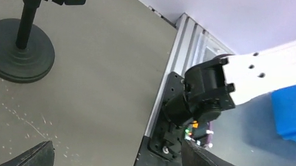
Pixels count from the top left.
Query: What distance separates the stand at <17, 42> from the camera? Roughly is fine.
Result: 37 cm
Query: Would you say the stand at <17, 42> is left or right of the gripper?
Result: Left
